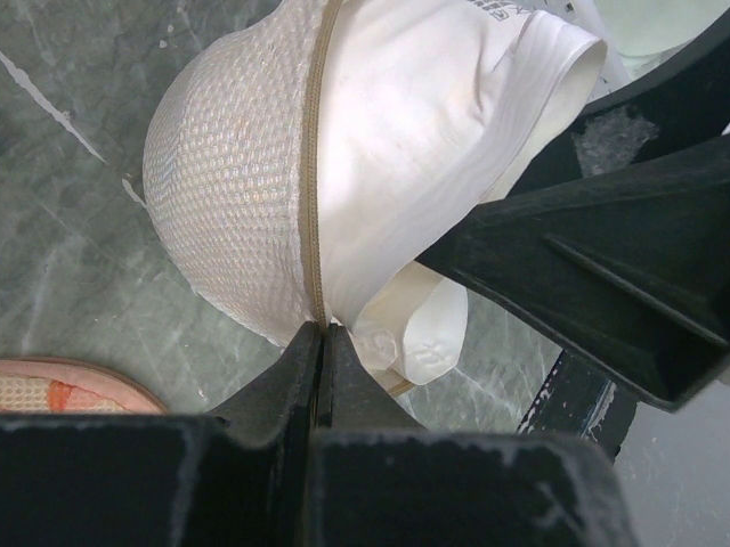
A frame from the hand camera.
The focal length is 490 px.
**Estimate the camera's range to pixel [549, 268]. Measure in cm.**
12.9 cm or so.

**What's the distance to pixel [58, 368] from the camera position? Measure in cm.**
Maybe 20.6 cm.

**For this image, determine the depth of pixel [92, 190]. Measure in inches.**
It's 9.5 in away.

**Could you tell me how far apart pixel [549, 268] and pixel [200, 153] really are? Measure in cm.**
It's about 10.7 cm.

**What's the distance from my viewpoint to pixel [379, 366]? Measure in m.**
About 0.168 m.

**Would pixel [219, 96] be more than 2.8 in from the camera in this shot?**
Yes

